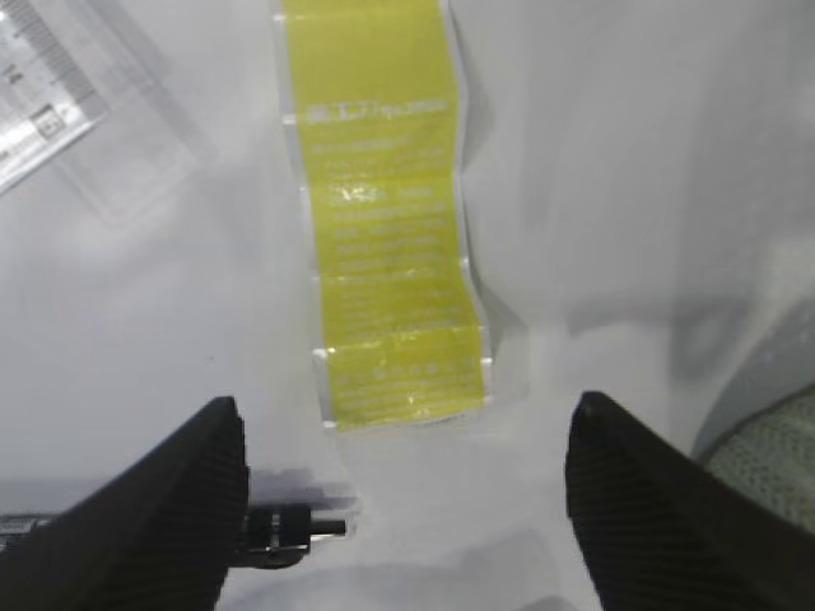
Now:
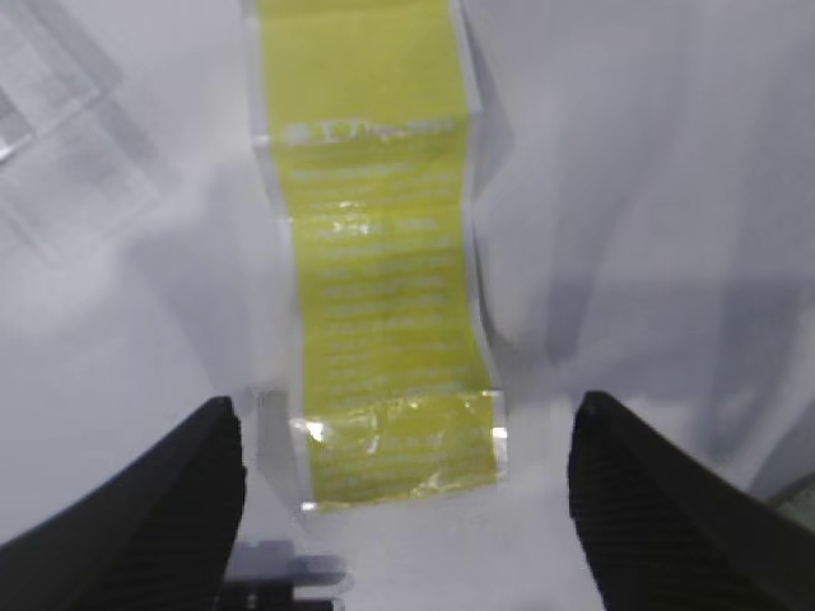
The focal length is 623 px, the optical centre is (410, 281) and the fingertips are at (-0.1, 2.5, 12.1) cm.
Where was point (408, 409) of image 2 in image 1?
[409, 342]
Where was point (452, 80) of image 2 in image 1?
[443, 68]
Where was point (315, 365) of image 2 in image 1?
[331, 308]
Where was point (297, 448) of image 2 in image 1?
[319, 374]
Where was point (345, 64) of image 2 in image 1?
[357, 54]
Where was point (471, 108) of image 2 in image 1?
[459, 92]
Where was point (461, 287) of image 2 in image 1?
[453, 245]
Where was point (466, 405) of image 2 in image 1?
[458, 337]
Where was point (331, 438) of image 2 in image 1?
[346, 366]
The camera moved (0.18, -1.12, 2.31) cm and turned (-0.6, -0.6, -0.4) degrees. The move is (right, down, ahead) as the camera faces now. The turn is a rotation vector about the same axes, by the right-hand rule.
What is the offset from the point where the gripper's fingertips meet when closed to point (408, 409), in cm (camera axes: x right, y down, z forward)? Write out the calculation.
In image 1: (409, 342)
Lens distortion: small
Corrected for the turn = (409, 342) rotated by (0.6, 0.6, 0.4) degrees = (415, 335)
Disparity in y = 335 - 409 = -74 px
Pixels from centre = 335 - 281 = 54 px
Depth = (focal length * move down - pixels from centre * move ahead) / disparity = (623 * (-1.12) - 54 * 2.31) / (-74) = (-697.76 - 124.74) / (-74) = -822.5 / (-74) = 11.1 cm
Right of the camera = (x - centre x) * depth / focal length = (408 - 410) * 11.1 / 623 = 0.0 cm
Down from the camera = (y - centre y) * depth / focal length = (409 - 281) * 11.1 / 623 = 2.3 cm
Offset = (right, down, depth) - fingertips = (0.0, 2.3, 11.1) - (-0.1, 2.5, 12.1) = (0.1, -0.2, -1.0) cm
Between the fingers? yes
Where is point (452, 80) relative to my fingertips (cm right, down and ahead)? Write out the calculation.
In image 1: (443, 68)
Lens distortion: small
Corrected for the turn = (443, 68) rotated by (0.6, 0.6, 0.4) degrees = (451, 61)
Disparity in y = 61 - 80 = -19 px
Pixels from centre = 61 - 281 = -220 px
Depth = (focal length * move down - pixels from centre * move ahead) / disparity = (623 * (-1.12) - (-220) * 2.31) / (-19) = (-697.76 - (-508.2)) / (-19) = -189.56 / (-19) = 10.0 cm
Right of the camera = (x - centre x) * depth / focal length = (452 - 410) * 10.0 / 623 = 0.7 cm
Down from the camera = (y - centre y) * depth / focal length = (80 - 281) * 10.0 / 623 = -3.2 cm
Offset = (right, down, depth) - fingertips = (0.7, -3.2, 10.0) - (-0.1, 2.5, 12.1) = (0.8, -5.7, -2.1) cm
Between the fingers? no
